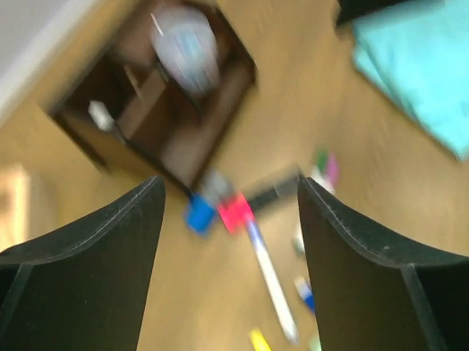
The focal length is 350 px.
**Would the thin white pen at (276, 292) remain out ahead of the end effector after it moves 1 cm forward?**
yes

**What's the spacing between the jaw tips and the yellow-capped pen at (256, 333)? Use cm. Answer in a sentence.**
The gap between the jaw tips and the yellow-capped pen at (256, 333) is about 25.6 cm.

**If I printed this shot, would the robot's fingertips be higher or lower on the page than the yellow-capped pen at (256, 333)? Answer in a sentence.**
In the shot, the robot's fingertips appear higher than the yellow-capped pen at (256, 333).

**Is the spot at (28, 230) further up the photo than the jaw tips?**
No.

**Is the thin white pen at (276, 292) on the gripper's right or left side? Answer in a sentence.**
The lateral correction needed for the thin white pen at (276, 292) is to the right.

